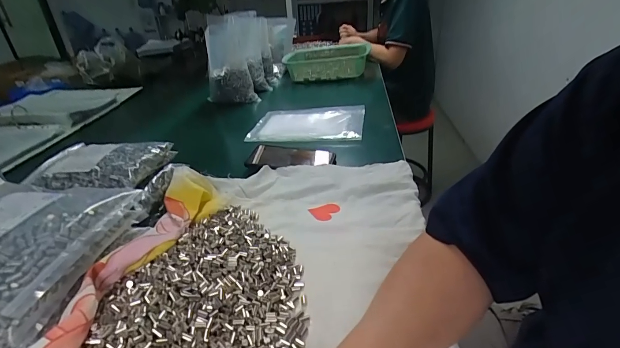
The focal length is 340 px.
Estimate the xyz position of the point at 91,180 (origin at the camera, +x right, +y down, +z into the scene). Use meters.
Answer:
(-0.297, 0.009, 0.459)

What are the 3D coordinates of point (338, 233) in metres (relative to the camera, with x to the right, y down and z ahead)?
(0.039, 0.082, 0.463)

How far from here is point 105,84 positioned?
1377 millimetres

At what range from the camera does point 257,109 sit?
1.10 meters

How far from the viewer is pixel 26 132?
885 millimetres

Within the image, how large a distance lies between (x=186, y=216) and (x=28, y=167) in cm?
72.4

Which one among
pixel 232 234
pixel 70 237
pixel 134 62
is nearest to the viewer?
pixel 70 237

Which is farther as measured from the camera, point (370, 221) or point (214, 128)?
point (214, 128)

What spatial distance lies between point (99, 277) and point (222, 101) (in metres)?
0.76

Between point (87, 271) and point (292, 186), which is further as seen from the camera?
point (292, 186)

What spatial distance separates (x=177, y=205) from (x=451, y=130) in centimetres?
142.5

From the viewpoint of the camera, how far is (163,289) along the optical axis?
35.0 cm

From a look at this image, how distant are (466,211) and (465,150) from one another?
5.173ft

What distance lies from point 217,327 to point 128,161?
11.65 inches

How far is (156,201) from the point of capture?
506mm

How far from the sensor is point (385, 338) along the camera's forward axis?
9.66 inches

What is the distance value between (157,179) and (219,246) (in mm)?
192

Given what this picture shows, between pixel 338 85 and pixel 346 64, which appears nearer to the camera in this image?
pixel 346 64

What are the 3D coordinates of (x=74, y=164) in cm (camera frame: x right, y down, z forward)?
(-33.8, -1.4, 48.3)

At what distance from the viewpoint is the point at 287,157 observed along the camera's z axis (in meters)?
0.64

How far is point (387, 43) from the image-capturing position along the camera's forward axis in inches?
45.97

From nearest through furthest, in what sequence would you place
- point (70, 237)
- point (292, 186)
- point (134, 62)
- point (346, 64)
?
point (70, 237) < point (292, 186) < point (346, 64) < point (134, 62)

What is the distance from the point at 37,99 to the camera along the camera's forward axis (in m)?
1.05
